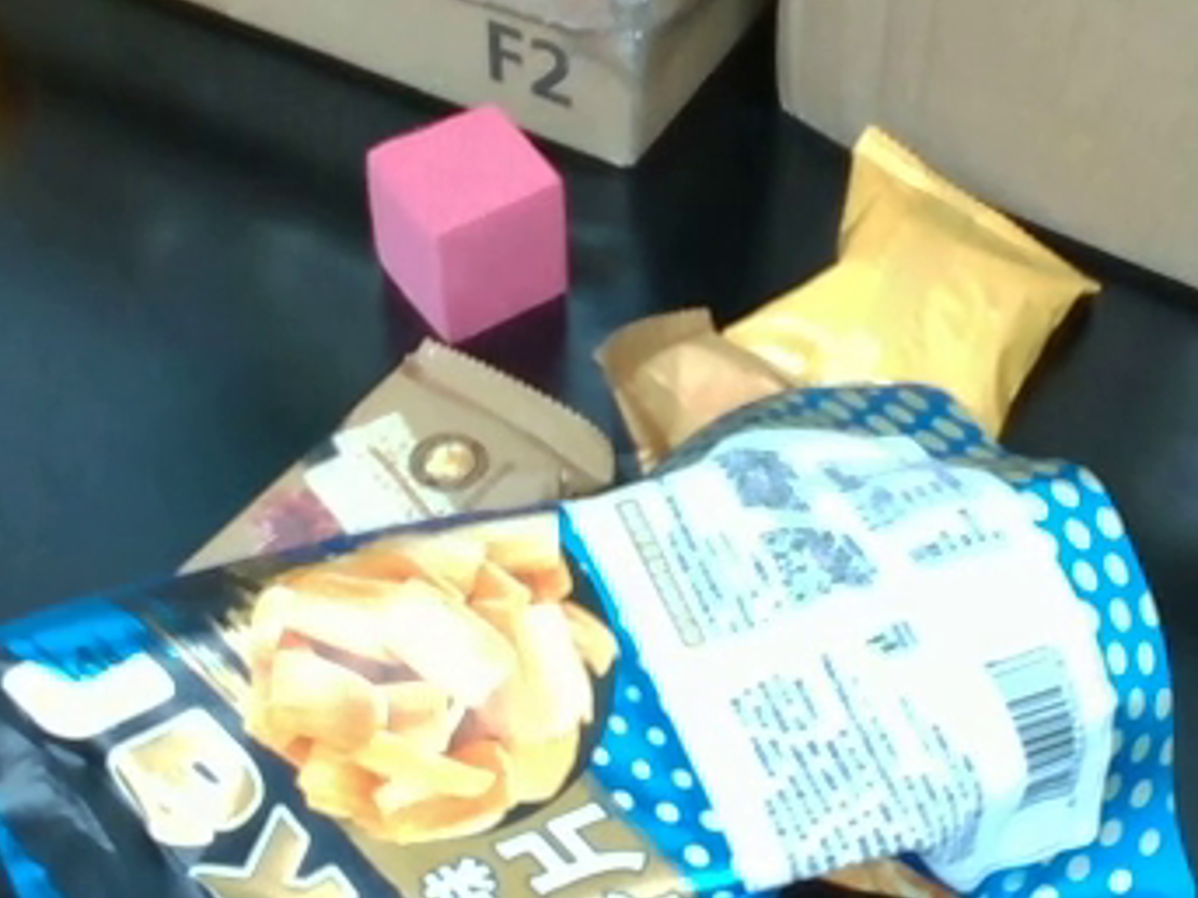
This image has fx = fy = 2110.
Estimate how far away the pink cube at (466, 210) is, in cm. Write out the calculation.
Actual size ≈ 5.1 cm
Edge pixels: (429, 127), (513, 315)
Apparent size = √((513 − 429)² + (315 − 127)²) = 206 px
Depth = focal length × actual size ÷ apparent size = 2110 × 5.1 ÷ 206 = 52.2 cm
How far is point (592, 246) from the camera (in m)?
0.56
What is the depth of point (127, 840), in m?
0.41
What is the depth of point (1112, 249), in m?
0.56
